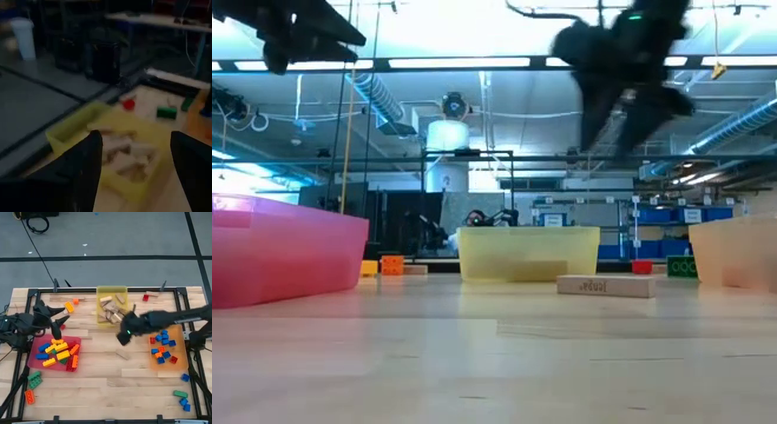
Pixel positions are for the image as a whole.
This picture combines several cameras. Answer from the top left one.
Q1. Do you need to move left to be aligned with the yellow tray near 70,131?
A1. yes

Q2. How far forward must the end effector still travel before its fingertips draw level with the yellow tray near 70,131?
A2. 36.1 cm

